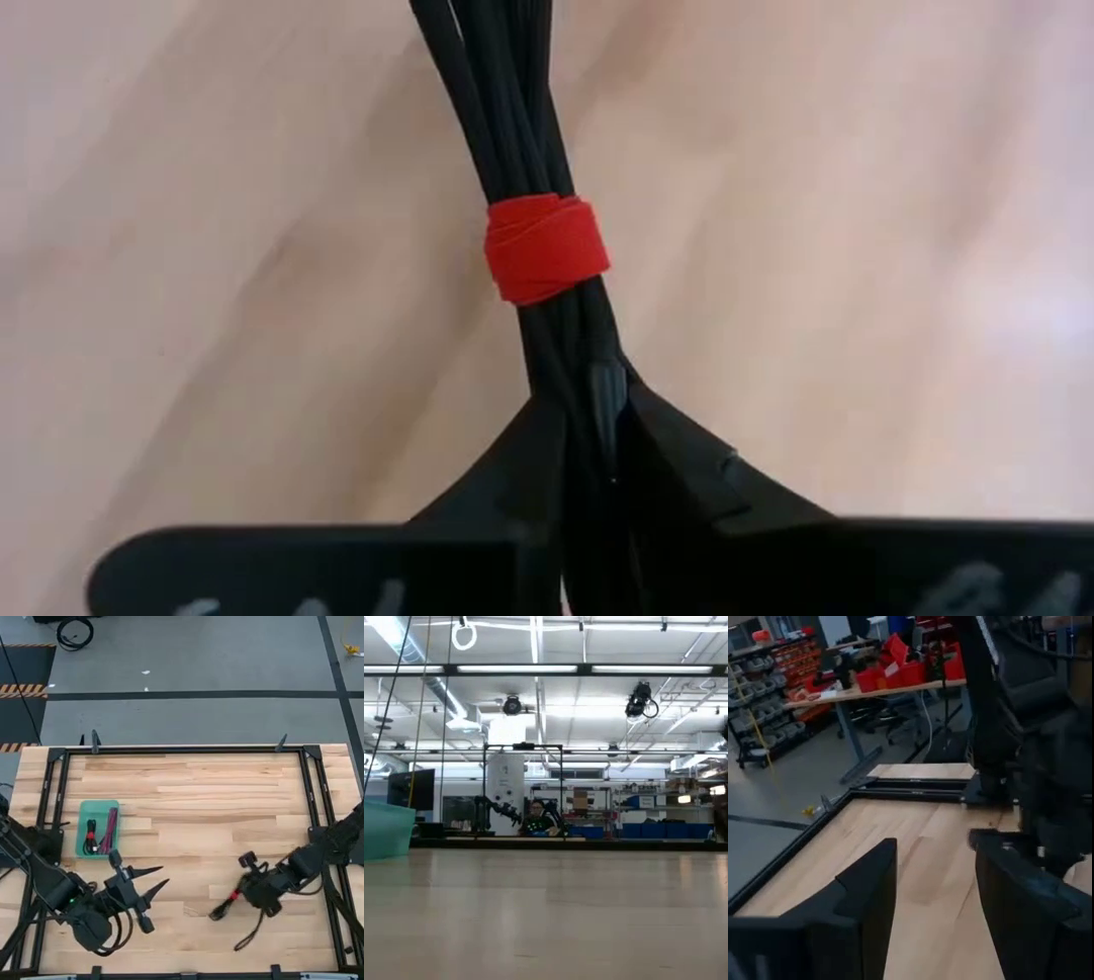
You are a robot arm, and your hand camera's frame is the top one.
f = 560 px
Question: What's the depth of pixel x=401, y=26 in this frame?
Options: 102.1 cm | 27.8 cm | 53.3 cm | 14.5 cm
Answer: 14.5 cm

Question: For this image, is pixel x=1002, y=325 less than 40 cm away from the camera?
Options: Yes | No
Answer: Yes

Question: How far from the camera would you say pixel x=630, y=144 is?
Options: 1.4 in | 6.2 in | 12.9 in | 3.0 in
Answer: 6.2 in

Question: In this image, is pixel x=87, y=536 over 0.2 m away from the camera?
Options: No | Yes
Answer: No

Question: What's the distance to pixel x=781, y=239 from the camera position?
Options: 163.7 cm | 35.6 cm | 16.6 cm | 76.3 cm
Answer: 16.6 cm

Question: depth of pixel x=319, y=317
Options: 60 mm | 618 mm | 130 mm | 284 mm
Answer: 130 mm

